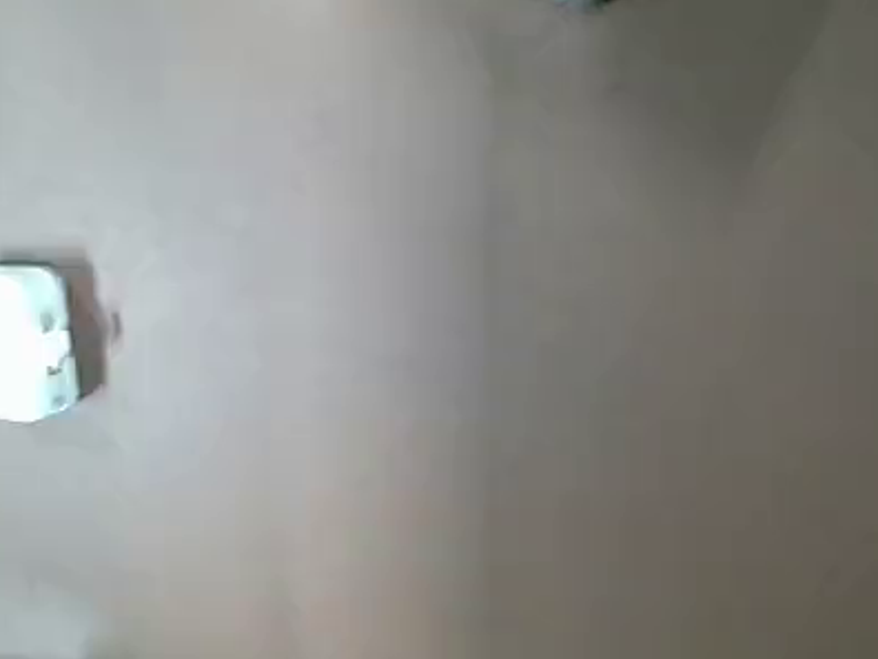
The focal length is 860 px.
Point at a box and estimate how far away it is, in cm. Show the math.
Pixel: (12, 340)
Edge pixels: (1, 265), (21, 423)
Apparent span = sqrt((21 - 1)**2 + (423 - 265)**2) = 159 px
Actual span ~ 11.5 cm
Distance = focal length * actual span / apparent span = 860 * 11.5 / 159 = 62.2 cm
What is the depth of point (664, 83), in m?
0.533
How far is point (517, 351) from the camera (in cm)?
59.9
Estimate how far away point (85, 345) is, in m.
0.650
